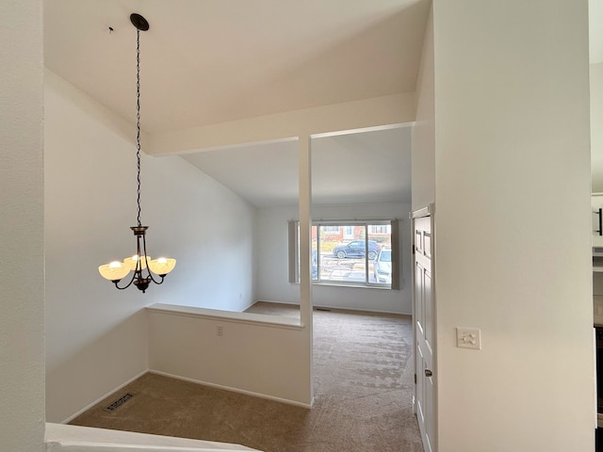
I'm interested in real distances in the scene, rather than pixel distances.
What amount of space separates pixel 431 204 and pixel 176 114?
107 inches

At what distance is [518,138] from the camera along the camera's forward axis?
140cm

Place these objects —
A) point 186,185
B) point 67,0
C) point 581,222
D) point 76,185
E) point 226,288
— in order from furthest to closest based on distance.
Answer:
1. point 226,288
2. point 186,185
3. point 76,185
4. point 67,0
5. point 581,222

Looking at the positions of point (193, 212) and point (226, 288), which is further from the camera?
point (226, 288)

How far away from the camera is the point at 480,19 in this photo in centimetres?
143

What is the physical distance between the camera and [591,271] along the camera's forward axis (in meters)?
1.32

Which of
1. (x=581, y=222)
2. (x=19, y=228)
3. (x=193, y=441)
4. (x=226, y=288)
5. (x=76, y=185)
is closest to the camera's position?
(x=19, y=228)

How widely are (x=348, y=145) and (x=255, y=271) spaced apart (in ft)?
13.5

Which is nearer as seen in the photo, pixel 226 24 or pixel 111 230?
pixel 226 24

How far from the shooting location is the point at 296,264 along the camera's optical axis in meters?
6.25

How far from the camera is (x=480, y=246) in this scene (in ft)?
4.76

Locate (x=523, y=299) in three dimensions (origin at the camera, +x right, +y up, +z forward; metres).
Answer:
(1.17, -0.39, 1.40)

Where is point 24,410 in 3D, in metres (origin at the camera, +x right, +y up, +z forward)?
(-0.40, -0.27, 0.39)

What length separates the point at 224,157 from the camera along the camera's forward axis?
159 inches

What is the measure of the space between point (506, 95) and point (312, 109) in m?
1.59

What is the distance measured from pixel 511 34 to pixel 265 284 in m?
6.06

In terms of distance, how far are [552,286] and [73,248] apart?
369 cm

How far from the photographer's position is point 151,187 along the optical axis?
3.38m

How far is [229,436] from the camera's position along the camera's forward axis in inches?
90.3

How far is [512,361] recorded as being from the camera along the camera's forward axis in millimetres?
1411

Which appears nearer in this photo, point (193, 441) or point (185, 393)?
point (193, 441)

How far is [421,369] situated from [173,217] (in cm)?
349

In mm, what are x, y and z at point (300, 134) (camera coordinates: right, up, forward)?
(-14, 910, 2631)
